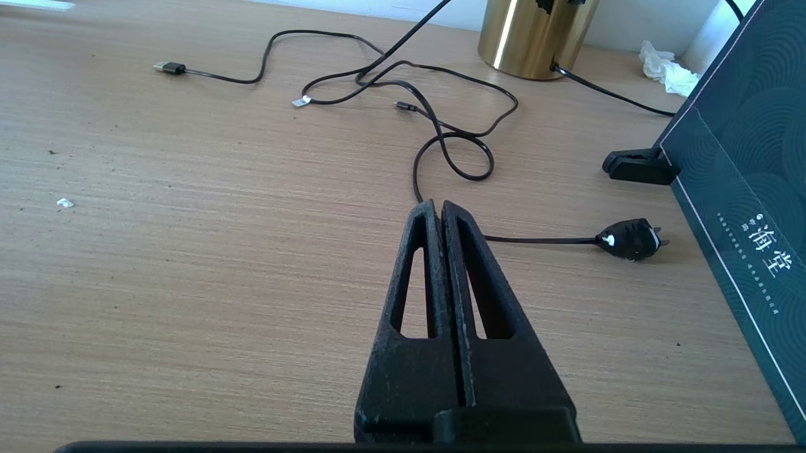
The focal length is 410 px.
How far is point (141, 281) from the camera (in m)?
0.270
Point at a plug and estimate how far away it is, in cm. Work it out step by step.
Pixel: (631, 241)
Edge pixels: (598, 245), (657, 236)
Size in pixels = √((657 − 598)² + (245 − 236)²) = 60 px
Physical size ≈ 4.6 cm
Distance from the camera = focal length × physical size ÷ size in pixels = 410 × 4.6 ÷ 60 = 31.4 cm
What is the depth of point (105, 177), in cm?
32.5
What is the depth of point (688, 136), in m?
0.389
